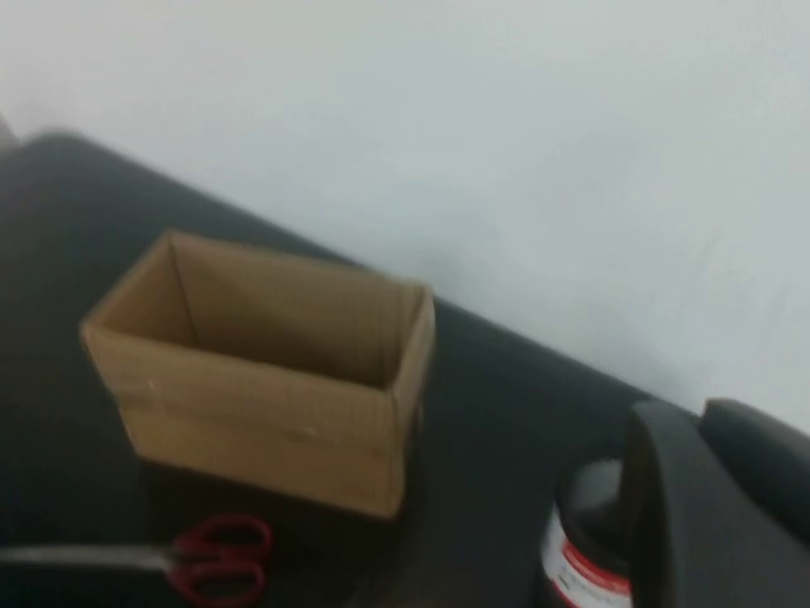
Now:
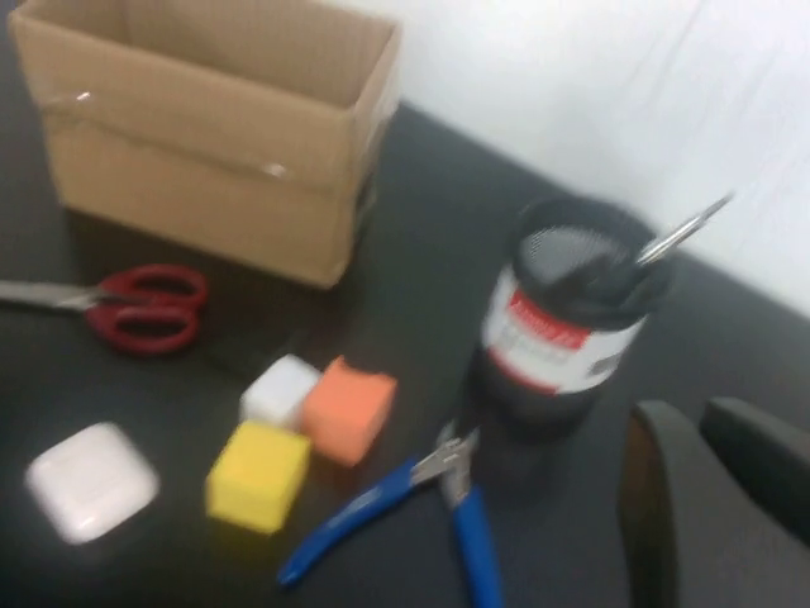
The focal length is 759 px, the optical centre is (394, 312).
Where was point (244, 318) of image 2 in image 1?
[309, 565]
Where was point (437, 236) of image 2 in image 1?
[486, 444]
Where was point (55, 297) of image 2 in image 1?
[136, 563]
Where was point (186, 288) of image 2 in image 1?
[254, 536]
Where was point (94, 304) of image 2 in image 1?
[171, 564]
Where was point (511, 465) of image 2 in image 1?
out of view
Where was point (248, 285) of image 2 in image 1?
[311, 526]
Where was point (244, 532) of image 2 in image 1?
out of view
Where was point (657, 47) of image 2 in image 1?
[679, 258]
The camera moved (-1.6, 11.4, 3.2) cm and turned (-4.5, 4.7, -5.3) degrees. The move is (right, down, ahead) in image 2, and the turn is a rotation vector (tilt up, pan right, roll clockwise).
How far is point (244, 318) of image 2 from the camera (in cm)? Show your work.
Match in image 1: (309, 565)
Lens distortion: small
With the camera's turn undone = (309, 565) rotated by (4.5, -4.7, 5.3) degrees = (228, 492)
Disparity in y = 492 − 318 = 174 px
Pixels from centre = 492 − 312 = 180 px
Depth = (focal length × move down − pixels from centre × move ahead) / disparity = (759 × 11.4 − 180 × 3.2) / 174 = (8652.6 − 576) / 174 = 8076.6 / 174 = 46.4 cm
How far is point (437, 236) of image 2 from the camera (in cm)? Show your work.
Match in image 1: (486, 444)
Lens distortion: small
With the camera's turn undone = (486, 444) rotated by (4.5, -4.7, 5.3) degrees = (413, 388)
Disparity in y = 388 − 236 = 152 px
Pixels from centre = 388 − 312 = 76 px
Depth = (focal length × move down − pixels from centre × move ahead) / disparity = (759 × 11.4 − 76 × 3.2) / 152 = (8652.6 − 243.2) / 152 = 8409.4 / 152 = 55.3 cm
